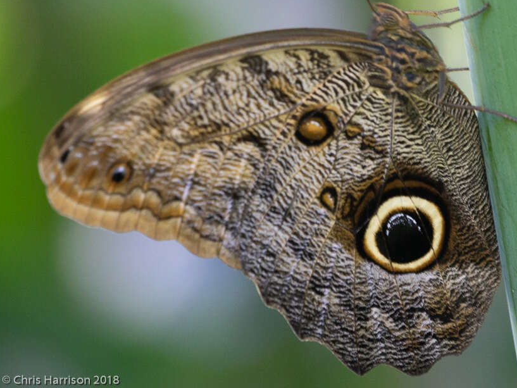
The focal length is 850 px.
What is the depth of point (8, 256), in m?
0.233
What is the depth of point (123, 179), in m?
0.157
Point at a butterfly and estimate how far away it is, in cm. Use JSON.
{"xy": [304, 178], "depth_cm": 16.4}
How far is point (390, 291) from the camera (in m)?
0.164
